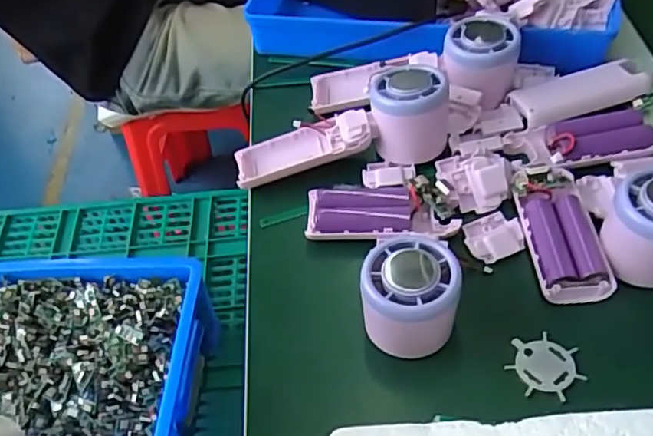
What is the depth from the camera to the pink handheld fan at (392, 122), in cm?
46.0
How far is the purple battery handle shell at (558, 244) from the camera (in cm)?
39.4
